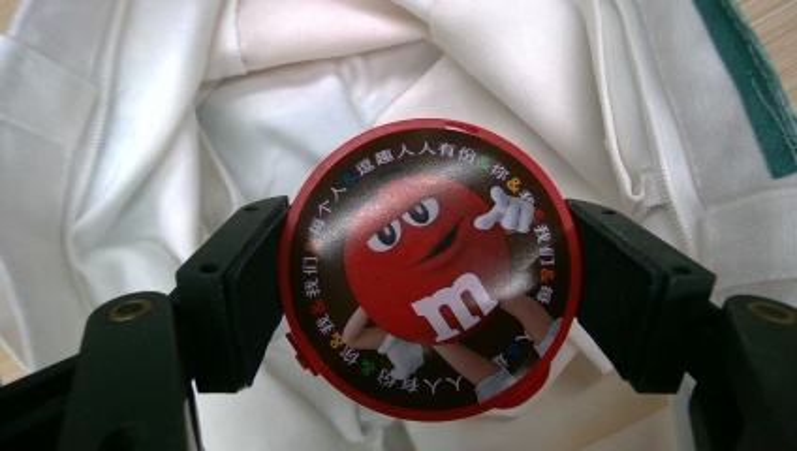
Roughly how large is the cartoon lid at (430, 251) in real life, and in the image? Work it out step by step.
Physical size ≈ 5.6 cm
Opposite edges: (430, 119), (430, 419)
Size in the image = 419 - 119 = 300 px
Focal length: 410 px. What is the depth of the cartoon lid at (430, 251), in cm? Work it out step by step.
Depth = focal length * physical size / size in the image = 410 * 5.6 / 300 = 7.7 cm
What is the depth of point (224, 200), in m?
0.19
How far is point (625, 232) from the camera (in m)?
0.08
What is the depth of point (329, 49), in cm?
19.3
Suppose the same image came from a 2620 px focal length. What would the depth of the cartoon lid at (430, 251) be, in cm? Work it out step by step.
Depth = focal length * physical size / size in the image = 2620 * 5.6 / 300 = 48.9 cm
